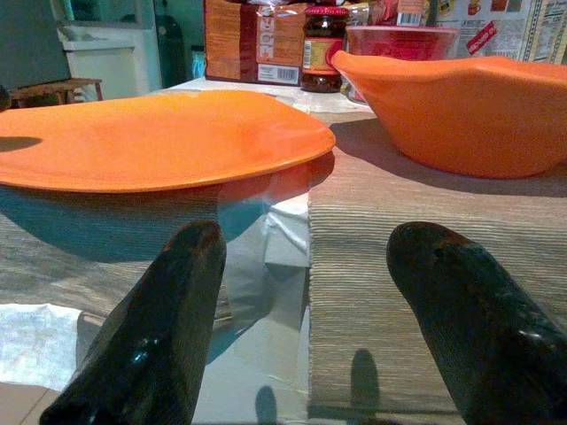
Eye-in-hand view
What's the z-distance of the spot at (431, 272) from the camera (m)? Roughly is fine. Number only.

0.08

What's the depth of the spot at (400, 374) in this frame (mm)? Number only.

196

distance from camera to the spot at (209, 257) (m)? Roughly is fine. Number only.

0.09

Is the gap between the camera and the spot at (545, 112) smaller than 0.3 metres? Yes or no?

Yes

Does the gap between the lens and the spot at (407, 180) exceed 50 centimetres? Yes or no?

No

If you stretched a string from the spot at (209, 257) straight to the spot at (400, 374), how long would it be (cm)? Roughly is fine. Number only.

16

